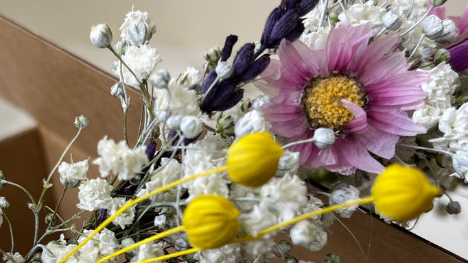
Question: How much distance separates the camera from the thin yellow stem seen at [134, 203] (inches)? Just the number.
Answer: 6.4

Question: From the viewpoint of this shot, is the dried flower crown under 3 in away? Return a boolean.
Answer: False

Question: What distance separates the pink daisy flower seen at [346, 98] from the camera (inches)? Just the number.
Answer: 6.8

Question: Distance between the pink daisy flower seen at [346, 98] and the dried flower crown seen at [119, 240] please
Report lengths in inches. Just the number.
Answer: 2.2

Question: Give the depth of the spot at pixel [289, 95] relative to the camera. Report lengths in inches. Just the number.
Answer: 6.9

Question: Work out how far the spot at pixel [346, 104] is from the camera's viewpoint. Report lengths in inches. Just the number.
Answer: 6.6

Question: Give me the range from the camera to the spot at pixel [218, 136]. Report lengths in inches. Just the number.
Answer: 6.9

